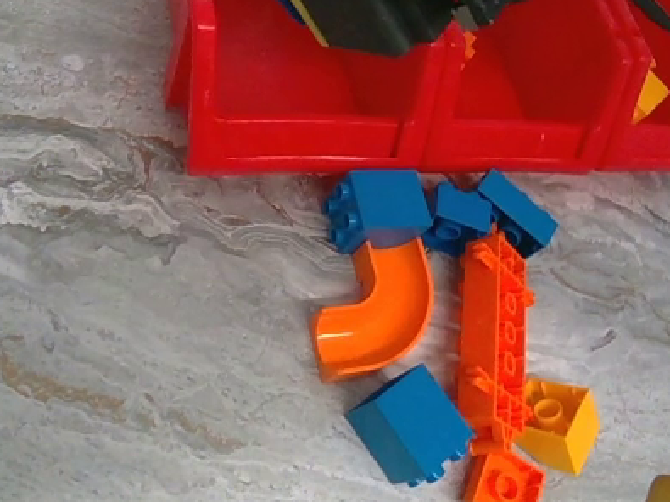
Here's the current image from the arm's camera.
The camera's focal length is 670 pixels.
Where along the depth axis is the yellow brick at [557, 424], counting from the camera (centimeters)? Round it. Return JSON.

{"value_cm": 32}

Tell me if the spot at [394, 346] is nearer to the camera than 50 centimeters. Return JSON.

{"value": true}

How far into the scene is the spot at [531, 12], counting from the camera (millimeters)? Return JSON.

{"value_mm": 424}

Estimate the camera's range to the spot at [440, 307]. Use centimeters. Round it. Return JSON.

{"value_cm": 35}

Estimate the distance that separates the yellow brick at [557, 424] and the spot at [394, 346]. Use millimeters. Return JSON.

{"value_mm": 87}

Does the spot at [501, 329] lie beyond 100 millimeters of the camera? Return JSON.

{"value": true}

